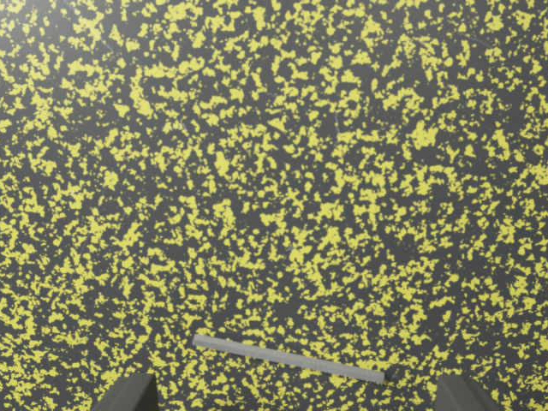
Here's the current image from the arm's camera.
Okay, the point at (131, 5) versus the point at (145, 372): which one's closer to the camera?
The point at (131, 5).

need distance the point at (145, 372) to the point at (364, 345)
Report lengths in centimeters. No need to be exact. Say it as you would aloud.
Eight centimetres.

Distance of the point at (191, 14) relative to the point at (445, 270)? Report lengths in centimeters. No need to be exact. Say it as you would aloud.
Eleven centimetres.

What is the distance between the camera and the point at (191, 14)? Report lengths in centimeters. No need to be exact. Say it as you would aloud.
Twelve centimetres.

Compute the norm of the vector from the point at (254, 66) to the point at (131, 5). Report lengths in centimeters. No need to be exact. Say it as you would aloud.
Four centimetres.

What's the camera depth reading for the point at (364, 345)? Report lengths in centimeters. No need to be exact. Say it as you would aloud.
Fourteen centimetres.

Give me the depth of the point at (434, 336). Report lengths in centimeters. No need to be exact. Say it as you would aloud.
Fourteen centimetres.

How far does the point at (445, 270) lie from the point of view of this shot? Report lengths in centimeters. No need to be exact. Say it as you would aloud.
Thirteen centimetres.

